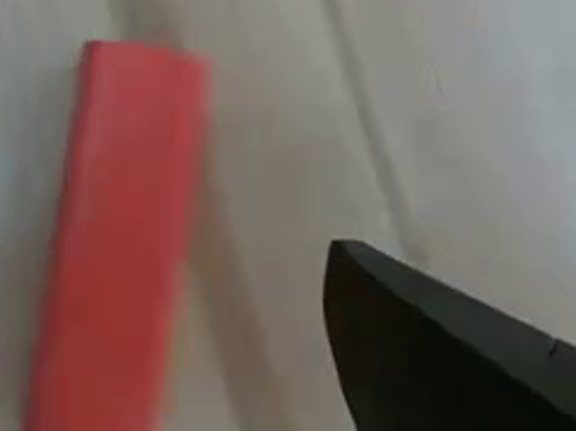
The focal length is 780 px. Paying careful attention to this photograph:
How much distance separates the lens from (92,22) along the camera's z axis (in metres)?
0.155

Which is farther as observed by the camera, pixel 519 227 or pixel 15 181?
pixel 519 227

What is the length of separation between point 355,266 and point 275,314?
6.4 centimetres

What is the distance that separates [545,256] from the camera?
0.182 meters

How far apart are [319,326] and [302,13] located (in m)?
0.065

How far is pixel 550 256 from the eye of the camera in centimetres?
18.3

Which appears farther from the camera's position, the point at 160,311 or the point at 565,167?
the point at 565,167

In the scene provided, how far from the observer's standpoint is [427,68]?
6.94 inches

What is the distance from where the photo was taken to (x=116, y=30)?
157mm

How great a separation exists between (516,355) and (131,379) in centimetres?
8.2

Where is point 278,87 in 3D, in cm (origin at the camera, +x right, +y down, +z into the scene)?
(-0.2, -2.7, 16.6)

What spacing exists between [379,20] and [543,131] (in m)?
0.042

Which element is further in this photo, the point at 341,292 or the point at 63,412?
the point at 63,412

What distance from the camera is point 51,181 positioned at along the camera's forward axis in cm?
15.2

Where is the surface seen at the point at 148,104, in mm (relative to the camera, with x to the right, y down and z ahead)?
(-26, -21, 145)

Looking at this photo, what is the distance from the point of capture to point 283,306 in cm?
16.5

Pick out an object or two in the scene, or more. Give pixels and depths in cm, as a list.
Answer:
- red bar block (119, 251): 14.2 cm

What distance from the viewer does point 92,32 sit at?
0.509 feet
